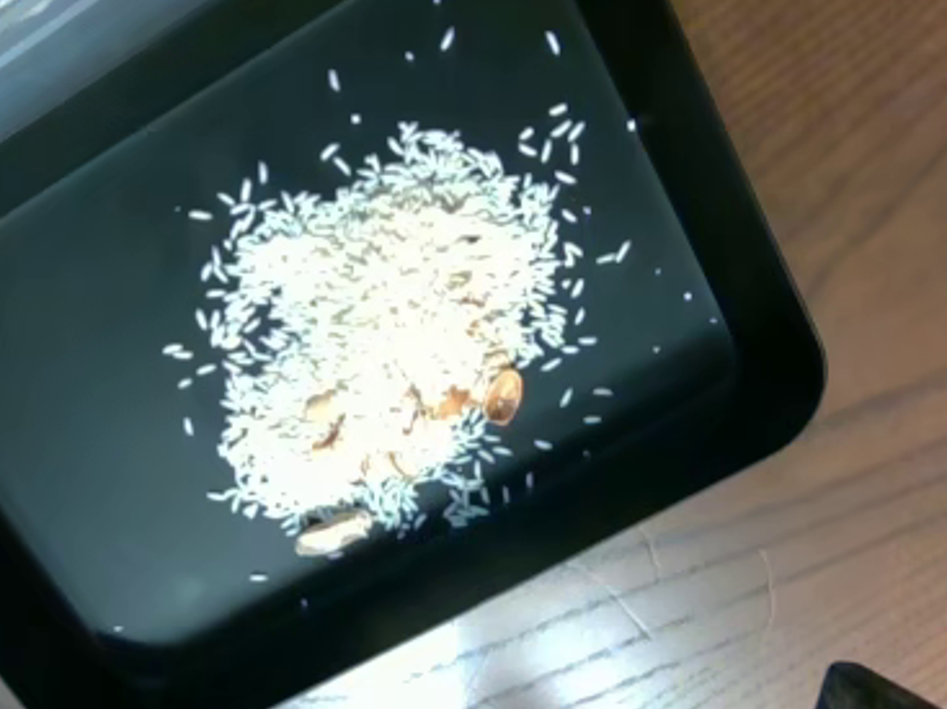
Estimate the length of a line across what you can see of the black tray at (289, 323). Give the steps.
True span ≈ 19.8 cm
Endpoints: (150, 52), (441, 619)
Span in the image = √((441 - 150)² + (619 - 52)²) = 637 px
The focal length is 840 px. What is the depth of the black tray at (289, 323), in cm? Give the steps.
Distance from the camera = focal length · true span / span in the image = 840 · 19.8 / 637 = 26.1 cm
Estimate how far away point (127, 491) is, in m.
0.291
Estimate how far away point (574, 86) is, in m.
0.255
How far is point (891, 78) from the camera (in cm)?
25.6
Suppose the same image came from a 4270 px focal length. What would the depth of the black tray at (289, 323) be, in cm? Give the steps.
Distance from the camera = focal length · true span / span in the image = 4270 · 19.8 / 637 = 132.7 cm
